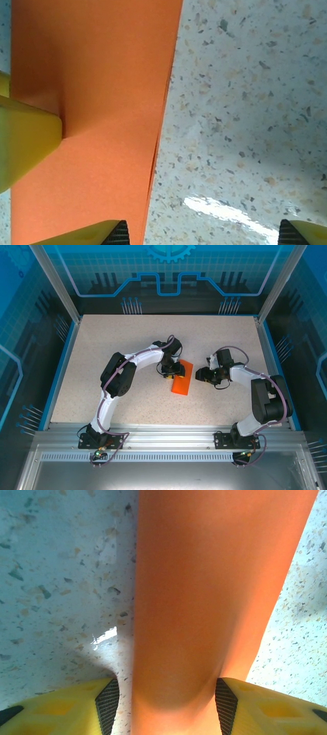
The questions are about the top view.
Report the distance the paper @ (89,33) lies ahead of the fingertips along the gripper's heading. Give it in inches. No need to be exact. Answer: The paper @ (89,33): 3 in.
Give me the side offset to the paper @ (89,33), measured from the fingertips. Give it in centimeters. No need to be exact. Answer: Maybe 5 cm left.
